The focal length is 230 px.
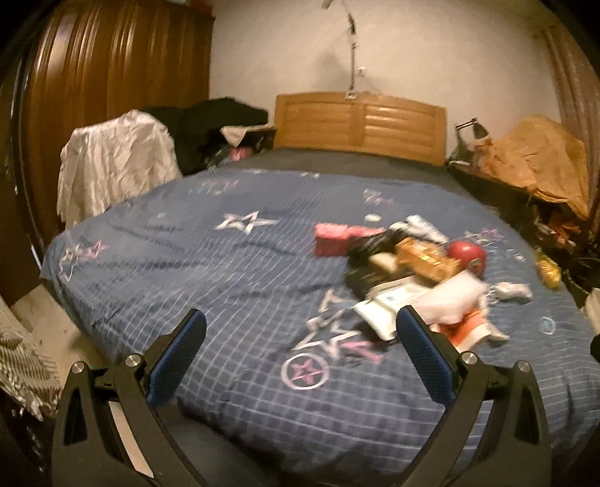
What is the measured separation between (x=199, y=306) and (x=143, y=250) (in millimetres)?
248

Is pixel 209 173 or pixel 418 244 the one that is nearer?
pixel 418 244

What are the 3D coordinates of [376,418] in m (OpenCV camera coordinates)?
(0.064, 0.148, 0.150)

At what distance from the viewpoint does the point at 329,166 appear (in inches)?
49.37

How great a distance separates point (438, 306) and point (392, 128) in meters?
1.877

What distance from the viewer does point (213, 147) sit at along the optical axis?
1.631m

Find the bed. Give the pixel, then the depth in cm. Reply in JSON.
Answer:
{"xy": [262, 412], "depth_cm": 16.2}

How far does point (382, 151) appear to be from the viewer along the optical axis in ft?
5.675

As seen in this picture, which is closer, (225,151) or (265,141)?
(225,151)

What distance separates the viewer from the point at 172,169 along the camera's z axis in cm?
123.7

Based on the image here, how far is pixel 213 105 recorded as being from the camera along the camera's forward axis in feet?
5.561

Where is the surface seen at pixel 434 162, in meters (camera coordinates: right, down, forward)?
(1.108, -0.710, 1.603)

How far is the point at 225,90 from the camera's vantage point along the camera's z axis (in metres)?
1.947

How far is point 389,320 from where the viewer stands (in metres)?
0.225

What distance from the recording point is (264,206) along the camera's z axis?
0.635 metres

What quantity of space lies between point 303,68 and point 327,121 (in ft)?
1.967

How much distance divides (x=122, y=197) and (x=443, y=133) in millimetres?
2332

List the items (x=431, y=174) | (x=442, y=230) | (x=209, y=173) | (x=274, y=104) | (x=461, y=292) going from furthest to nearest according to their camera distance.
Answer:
(x=274, y=104) > (x=431, y=174) > (x=209, y=173) > (x=442, y=230) > (x=461, y=292)
